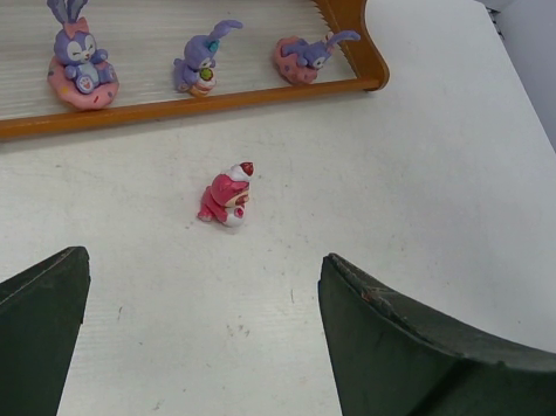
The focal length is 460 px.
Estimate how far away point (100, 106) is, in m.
0.404
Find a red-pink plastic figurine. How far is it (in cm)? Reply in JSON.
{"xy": [226, 196], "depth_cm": 40.1}
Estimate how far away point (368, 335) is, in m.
0.100
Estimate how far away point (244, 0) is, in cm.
58.3
